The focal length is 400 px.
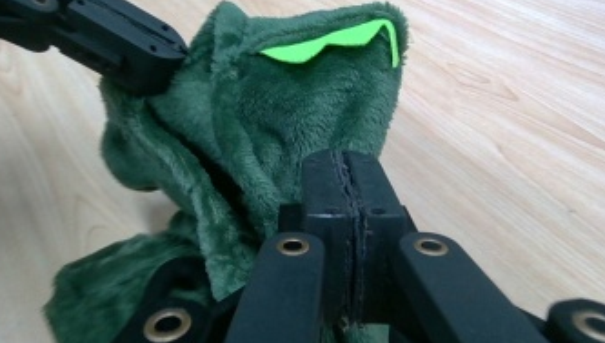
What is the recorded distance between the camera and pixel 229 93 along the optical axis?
0.120m

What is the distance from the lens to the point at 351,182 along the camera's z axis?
92 mm

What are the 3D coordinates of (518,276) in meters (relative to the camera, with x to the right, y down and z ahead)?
(0.113, 0.055, 0.206)

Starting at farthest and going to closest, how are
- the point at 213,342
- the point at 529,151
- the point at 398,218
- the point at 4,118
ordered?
the point at 4,118 → the point at 529,151 → the point at 398,218 → the point at 213,342

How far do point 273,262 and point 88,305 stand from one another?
16.2cm

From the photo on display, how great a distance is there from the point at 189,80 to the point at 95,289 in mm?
119

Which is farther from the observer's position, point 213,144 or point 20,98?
point 20,98

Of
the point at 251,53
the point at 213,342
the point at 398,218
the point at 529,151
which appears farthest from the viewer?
the point at 529,151

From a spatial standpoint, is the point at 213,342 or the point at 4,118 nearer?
the point at 213,342

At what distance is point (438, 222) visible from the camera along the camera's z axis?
0.228 meters

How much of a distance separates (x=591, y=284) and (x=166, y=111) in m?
0.221

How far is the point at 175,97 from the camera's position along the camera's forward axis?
0.147 metres

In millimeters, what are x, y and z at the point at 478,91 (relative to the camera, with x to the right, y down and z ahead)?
(132, -60, 294)

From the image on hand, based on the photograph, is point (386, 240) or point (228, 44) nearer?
point (386, 240)

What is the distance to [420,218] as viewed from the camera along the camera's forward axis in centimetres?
23.0

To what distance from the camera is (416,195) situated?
0.241m

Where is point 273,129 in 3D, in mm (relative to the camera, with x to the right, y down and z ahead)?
(-9, -13, 123)

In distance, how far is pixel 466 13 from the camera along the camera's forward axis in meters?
0.360

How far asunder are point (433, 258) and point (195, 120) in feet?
0.306

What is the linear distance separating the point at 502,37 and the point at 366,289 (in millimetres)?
331

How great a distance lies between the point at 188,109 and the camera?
138 millimetres

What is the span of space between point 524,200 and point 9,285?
0.298 m

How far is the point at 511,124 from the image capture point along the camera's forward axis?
0.893 feet
